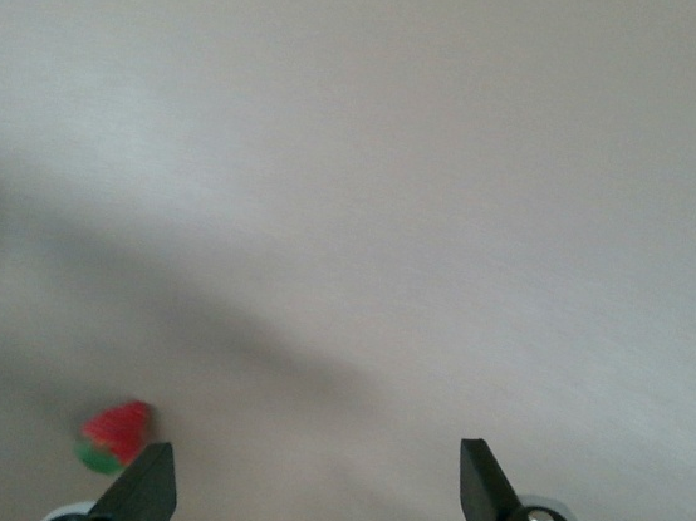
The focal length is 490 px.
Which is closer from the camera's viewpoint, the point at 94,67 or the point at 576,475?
the point at 576,475

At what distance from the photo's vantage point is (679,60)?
0.275m

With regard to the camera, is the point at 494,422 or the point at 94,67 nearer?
the point at 494,422

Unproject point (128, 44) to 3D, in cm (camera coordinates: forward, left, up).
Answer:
(28.6, 12.9, 12.7)

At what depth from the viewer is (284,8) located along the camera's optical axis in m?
0.285

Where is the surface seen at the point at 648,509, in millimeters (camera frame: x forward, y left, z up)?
(259, -164, -136)

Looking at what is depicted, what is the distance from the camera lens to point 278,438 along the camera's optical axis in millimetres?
266

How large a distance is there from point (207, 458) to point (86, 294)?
0.116 m

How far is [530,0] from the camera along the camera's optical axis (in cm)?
28.1

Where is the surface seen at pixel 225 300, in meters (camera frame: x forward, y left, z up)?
(0.273, 0.069, -0.023)

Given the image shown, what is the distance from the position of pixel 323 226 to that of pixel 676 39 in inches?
8.95

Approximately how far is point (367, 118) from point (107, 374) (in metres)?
0.207

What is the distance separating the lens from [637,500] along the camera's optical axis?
0.850 ft

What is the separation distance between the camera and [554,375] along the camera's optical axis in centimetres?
26.5

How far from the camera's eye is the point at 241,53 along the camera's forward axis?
0.931 feet

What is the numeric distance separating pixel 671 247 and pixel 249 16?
0.274 metres

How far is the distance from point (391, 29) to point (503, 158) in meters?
0.099

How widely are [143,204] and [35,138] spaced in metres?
0.076

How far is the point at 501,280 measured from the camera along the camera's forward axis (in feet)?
0.884

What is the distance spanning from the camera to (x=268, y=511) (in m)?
0.264
